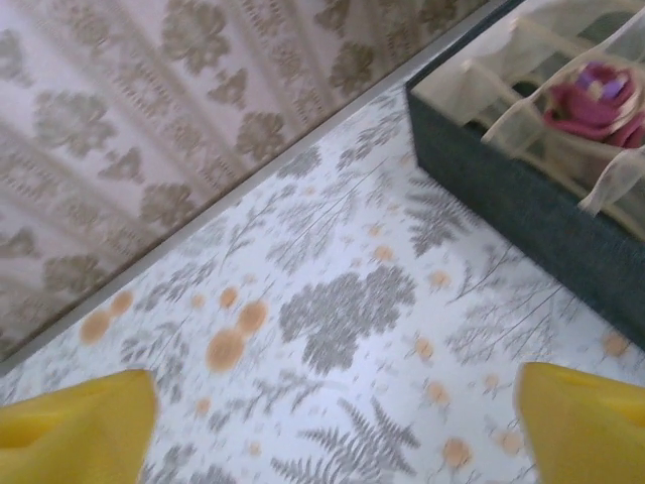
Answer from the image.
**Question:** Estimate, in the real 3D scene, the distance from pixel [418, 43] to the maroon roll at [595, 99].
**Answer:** 29.7 cm or so.

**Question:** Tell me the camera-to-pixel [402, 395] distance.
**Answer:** The depth is 31.1 cm.

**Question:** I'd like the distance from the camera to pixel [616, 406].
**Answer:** The camera is 7.1 cm from pixel [616, 406].

